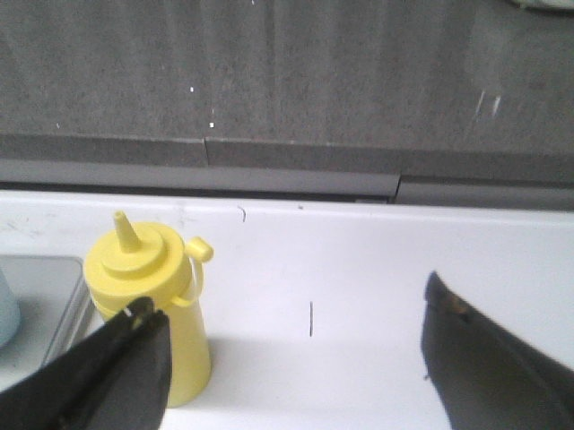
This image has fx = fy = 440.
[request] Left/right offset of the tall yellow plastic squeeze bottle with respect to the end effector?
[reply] Left by 8.8 centimeters
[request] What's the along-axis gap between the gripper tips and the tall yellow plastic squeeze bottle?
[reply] 13.1 centimeters
